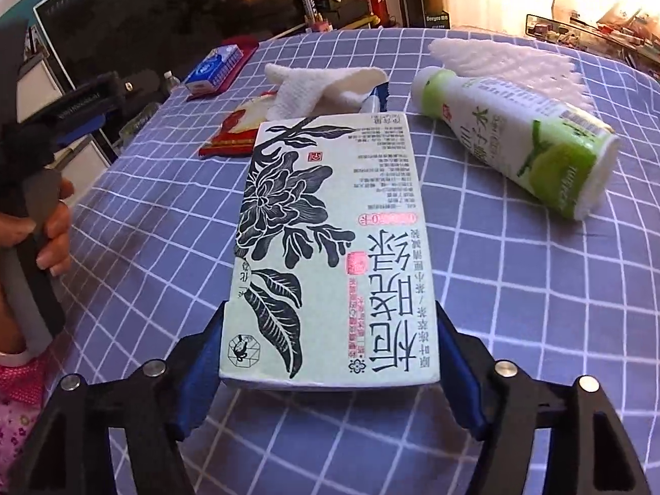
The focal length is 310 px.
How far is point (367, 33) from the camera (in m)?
0.319
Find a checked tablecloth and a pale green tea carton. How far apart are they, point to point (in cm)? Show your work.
Checked tablecloth: at (535, 302), depth ≈ 12.0 cm
Pale green tea carton: at (332, 226), depth ≈ 10.9 cm
Difference in the image plane ≈ 10.1 cm
Depth difference = 12.0 - 10.9 = 1.1 cm
Distance = √(difference in the image plane² + depth difference²) = √(10.1² + 1.1²) = 10.2 cm
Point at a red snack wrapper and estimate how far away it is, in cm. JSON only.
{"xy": [236, 130], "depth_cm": 23.9}
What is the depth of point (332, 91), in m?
0.203
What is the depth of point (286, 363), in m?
0.088
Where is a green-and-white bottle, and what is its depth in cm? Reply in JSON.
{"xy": [525, 140], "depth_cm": 13.1}
